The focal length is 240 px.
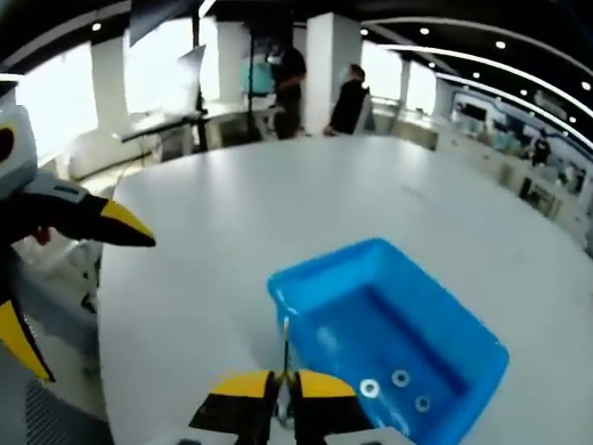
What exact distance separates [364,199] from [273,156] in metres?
0.297

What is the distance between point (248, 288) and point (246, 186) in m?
0.256

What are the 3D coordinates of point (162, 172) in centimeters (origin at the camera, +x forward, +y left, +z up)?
(53.5, 33.3, 13.4)

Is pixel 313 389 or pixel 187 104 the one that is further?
pixel 187 104

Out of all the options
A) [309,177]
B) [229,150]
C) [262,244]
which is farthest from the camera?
[229,150]

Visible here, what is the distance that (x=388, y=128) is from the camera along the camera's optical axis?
1.711m

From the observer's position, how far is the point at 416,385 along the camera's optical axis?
0.468ft

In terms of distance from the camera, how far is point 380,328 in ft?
0.632

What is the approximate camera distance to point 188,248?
0.283 metres

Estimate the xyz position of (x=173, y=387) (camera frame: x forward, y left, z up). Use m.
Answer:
(0.134, 0.093, -0.123)

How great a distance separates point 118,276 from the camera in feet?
0.750

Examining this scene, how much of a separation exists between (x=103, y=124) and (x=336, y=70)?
379.0 centimetres

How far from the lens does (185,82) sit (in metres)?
0.687

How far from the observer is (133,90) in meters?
2.736

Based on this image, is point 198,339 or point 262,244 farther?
point 262,244

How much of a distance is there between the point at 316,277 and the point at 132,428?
0.196 meters

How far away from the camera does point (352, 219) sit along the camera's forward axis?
14.15 inches
